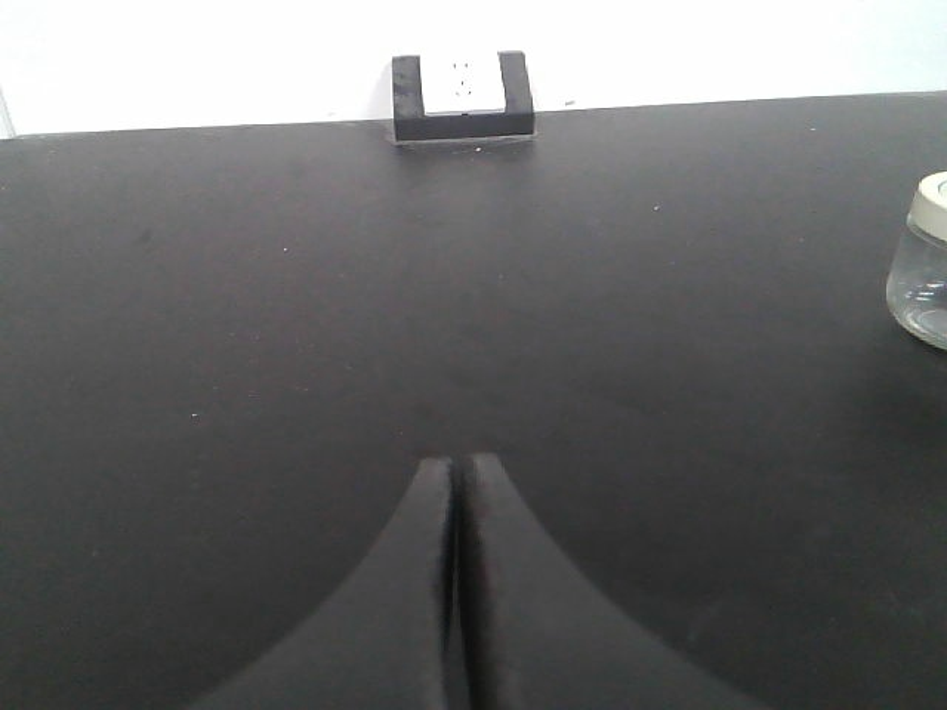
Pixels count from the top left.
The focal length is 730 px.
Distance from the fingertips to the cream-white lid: 377 millimetres.
